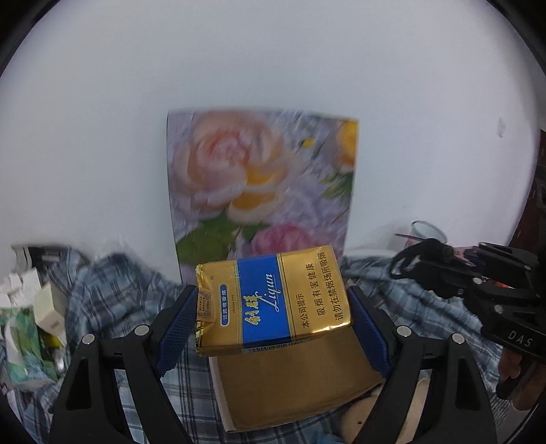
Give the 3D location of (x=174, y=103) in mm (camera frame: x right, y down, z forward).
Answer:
(-145, -186, 243)

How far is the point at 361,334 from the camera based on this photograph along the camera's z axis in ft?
0.28

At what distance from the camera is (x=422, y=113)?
0.34 metres

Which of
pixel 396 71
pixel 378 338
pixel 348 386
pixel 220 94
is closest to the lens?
pixel 378 338

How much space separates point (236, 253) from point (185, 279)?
10.7cm

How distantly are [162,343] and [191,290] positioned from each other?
3.9 centimetres

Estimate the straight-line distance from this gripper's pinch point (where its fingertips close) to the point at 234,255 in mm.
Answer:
219

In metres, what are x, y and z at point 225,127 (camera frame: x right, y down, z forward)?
(-0.067, -0.144, 0.265)

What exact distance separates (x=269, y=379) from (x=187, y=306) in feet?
0.70

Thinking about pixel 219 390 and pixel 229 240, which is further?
pixel 229 240

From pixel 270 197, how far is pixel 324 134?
13.0 centimetres

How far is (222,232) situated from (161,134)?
183mm

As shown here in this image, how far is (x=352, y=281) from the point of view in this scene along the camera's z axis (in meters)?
0.37

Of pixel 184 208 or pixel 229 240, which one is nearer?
pixel 184 208

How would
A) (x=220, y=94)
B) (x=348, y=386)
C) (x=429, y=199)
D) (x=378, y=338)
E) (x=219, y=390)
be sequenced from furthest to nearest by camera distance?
(x=429, y=199)
(x=220, y=94)
(x=348, y=386)
(x=219, y=390)
(x=378, y=338)

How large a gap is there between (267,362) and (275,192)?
24.8cm

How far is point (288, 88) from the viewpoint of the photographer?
273 mm

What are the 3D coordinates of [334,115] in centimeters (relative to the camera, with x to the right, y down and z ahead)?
(10.5, -19.8, 31.1)

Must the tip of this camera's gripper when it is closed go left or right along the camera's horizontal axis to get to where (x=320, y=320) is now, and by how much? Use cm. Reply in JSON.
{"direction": "right", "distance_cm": 2.4}

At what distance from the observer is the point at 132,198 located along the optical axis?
296 millimetres

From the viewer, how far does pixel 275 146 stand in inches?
11.28

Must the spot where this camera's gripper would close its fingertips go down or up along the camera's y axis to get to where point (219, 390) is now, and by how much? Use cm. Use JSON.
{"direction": "down", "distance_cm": 15.0}

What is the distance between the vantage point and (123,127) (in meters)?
0.23

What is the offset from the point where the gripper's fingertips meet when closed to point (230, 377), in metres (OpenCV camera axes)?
(-0.056, 0.157, 0.091)

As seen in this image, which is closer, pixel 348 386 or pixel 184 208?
pixel 348 386

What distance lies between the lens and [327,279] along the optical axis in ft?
0.37

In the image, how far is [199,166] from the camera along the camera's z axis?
278 millimetres
